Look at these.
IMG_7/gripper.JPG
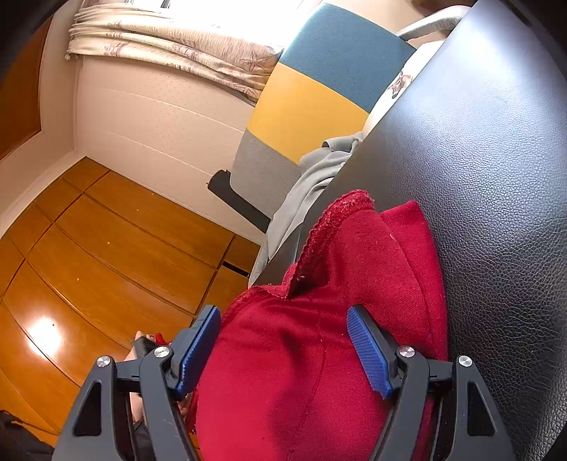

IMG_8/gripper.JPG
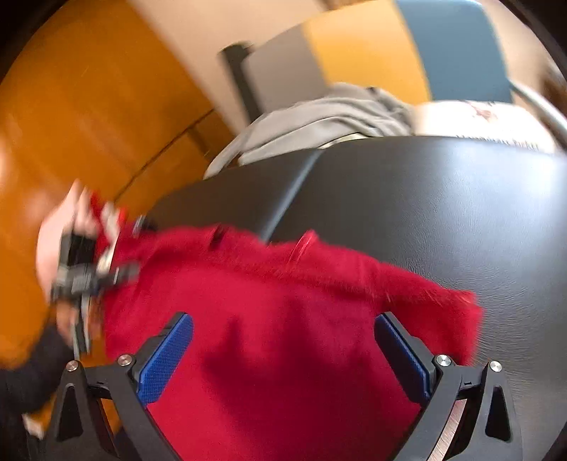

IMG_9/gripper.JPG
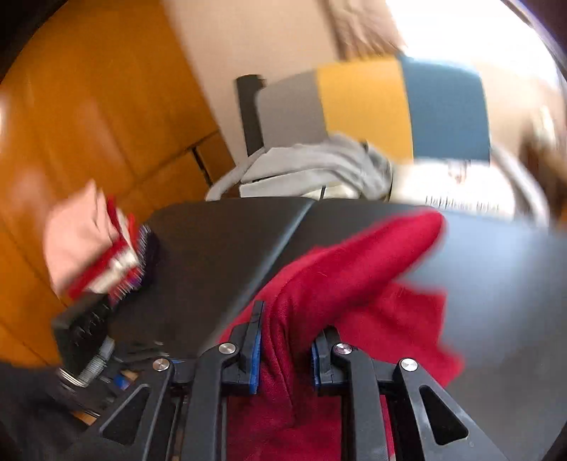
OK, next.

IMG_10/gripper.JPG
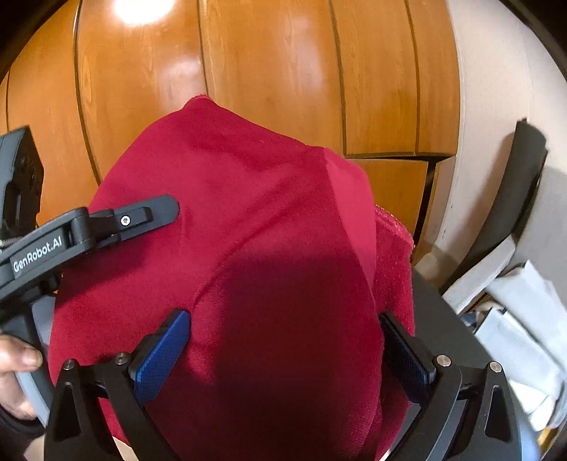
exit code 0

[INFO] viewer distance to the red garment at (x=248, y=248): 120mm
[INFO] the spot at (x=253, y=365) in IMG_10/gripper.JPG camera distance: 93mm
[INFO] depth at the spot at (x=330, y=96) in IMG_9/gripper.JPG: 753mm
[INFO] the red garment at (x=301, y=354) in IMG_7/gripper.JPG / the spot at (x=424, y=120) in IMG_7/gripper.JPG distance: 270mm
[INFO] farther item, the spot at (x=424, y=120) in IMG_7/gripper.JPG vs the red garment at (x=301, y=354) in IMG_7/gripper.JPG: The spot at (x=424, y=120) in IMG_7/gripper.JPG
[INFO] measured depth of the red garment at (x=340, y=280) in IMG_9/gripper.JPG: 91mm
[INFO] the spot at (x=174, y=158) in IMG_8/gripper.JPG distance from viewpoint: 1102mm
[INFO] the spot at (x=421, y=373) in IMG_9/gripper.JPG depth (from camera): 61mm
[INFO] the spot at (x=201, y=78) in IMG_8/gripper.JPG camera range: 1092mm
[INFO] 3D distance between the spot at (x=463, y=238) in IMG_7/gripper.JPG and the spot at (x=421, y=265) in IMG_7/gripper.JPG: 39mm
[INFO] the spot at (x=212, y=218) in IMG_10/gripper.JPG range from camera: 127mm
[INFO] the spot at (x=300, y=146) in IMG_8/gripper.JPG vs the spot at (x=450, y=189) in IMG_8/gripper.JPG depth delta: 430mm
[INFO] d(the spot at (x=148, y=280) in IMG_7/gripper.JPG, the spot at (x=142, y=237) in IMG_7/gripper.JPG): 342mm
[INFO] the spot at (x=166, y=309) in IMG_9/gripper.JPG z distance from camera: 398mm
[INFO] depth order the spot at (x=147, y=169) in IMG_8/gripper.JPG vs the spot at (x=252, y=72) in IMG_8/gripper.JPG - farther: The spot at (x=147, y=169) in IMG_8/gripper.JPG
